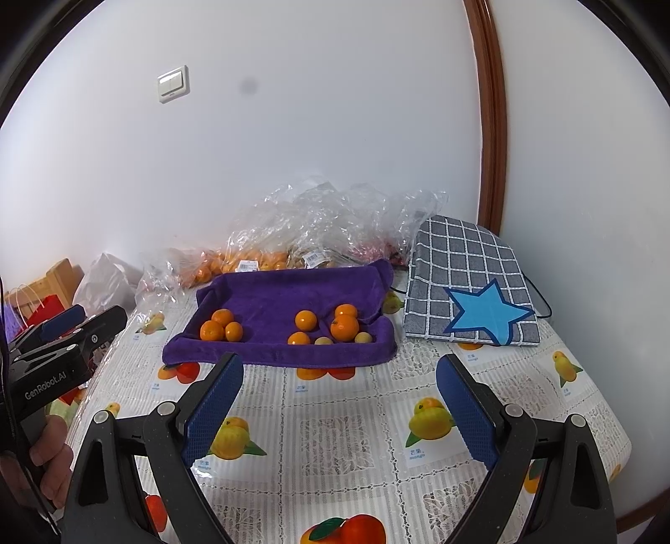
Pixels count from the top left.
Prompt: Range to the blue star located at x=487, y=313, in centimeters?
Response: Looks like 37.4 cm.

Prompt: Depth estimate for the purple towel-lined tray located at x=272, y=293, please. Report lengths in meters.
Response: The depth is 0.507 m.

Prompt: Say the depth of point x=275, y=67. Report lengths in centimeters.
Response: The camera is 42.3 cm from point x=275, y=67.

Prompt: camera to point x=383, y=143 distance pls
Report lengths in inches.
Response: Its depth is about 21.7 in.

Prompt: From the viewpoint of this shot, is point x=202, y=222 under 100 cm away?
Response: yep

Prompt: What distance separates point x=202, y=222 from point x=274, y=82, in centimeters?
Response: Roughly 40.3 cm.

